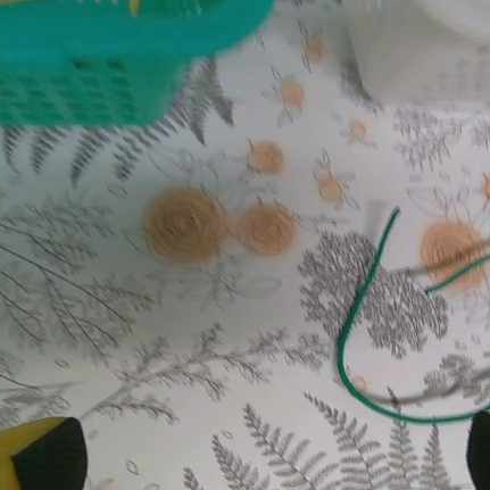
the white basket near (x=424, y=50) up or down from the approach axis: up
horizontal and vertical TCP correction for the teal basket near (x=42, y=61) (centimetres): 6.2 left / 7.1 up
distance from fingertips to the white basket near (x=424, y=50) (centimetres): 16.9
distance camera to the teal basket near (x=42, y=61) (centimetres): 11.7
